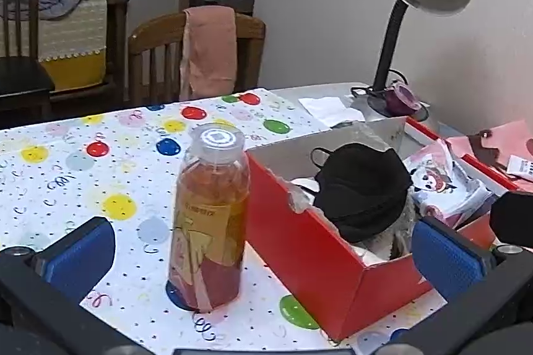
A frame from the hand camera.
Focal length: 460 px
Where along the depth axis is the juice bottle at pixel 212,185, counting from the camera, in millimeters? Looks like 359mm.
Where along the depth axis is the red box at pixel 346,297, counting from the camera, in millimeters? Looks like 374mm.
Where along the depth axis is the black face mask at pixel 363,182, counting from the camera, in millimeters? Looks like 472mm.
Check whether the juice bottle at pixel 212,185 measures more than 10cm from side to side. No.
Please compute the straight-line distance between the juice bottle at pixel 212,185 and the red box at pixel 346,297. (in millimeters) That's roughly 153mm.
